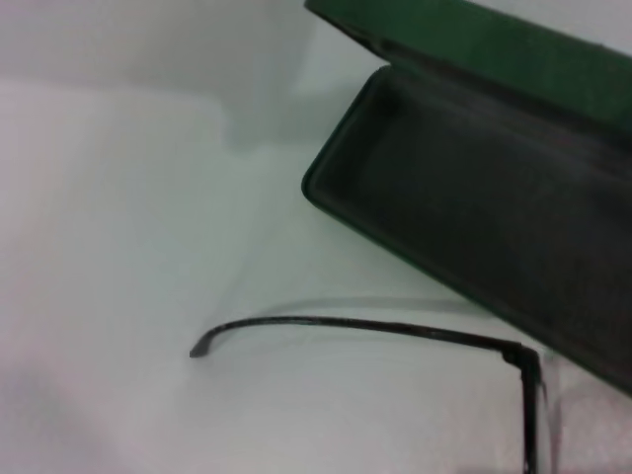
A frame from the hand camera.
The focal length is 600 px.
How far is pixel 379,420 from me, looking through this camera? The depth is 21.0 centimeters.
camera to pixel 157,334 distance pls Pixel 157,334 sits about 25.0 centimeters away.
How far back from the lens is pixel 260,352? About 23.2 centimeters.
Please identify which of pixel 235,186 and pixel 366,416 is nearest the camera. Closer: pixel 366,416
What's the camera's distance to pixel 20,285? Somewhere near 28.2 centimeters.
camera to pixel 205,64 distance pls Pixel 205,64 sits about 27.8 centimeters away.
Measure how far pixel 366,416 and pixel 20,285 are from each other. I'd say 17.7 centimeters.
